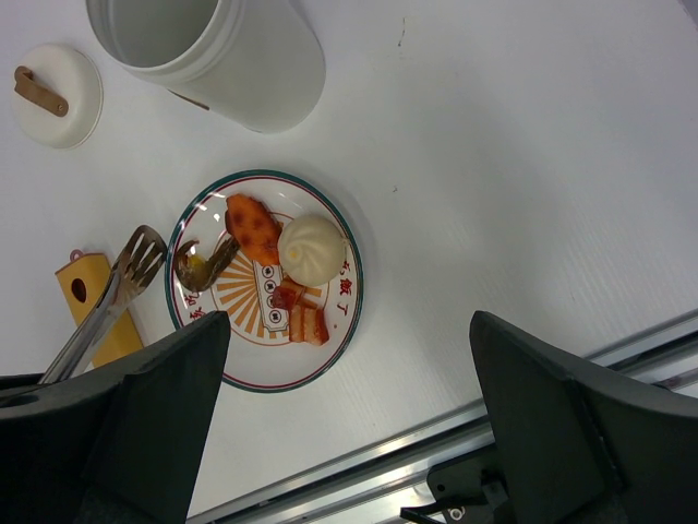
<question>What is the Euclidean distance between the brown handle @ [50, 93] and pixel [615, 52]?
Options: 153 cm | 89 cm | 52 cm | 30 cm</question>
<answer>52 cm</answer>
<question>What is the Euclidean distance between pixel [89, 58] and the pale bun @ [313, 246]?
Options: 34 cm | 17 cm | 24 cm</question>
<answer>34 cm</answer>
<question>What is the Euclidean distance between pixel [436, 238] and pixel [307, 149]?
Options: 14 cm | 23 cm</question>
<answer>14 cm</answer>
